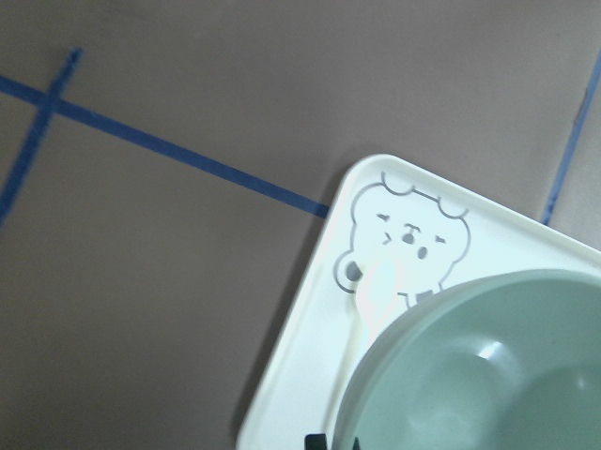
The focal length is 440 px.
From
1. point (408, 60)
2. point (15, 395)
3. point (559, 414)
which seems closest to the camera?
point (559, 414)

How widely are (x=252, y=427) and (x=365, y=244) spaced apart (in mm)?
163

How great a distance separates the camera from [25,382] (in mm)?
285

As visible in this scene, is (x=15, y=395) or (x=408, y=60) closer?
(x=15, y=395)

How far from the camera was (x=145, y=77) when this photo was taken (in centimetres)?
29.4

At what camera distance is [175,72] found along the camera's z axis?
29.9 centimetres

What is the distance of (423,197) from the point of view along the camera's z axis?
35.5cm

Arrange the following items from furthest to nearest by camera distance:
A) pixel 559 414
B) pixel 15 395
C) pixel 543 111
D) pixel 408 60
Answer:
pixel 543 111, pixel 408 60, pixel 15 395, pixel 559 414

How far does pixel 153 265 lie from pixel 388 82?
8.86 inches

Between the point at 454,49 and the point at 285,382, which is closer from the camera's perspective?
the point at 285,382

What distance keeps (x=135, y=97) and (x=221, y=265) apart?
0.129 m

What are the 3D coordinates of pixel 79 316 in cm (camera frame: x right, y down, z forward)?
(-14.8, 6.0, 29.2)

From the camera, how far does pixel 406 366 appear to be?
18.1cm

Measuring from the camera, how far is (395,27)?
34.1 cm

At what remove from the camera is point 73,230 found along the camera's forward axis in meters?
0.288

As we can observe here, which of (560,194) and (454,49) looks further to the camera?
(560,194)

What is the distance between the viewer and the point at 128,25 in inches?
11.39

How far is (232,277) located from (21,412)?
0.532ft

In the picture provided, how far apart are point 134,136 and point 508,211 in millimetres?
302

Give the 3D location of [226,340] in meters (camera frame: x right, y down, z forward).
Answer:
(-0.054, 0.084, 0.319)

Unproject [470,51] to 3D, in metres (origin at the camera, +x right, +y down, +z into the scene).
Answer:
(0.141, -0.146, 0.361)

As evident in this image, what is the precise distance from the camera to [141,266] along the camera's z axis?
0.986ft

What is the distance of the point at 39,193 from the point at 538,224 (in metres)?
0.390
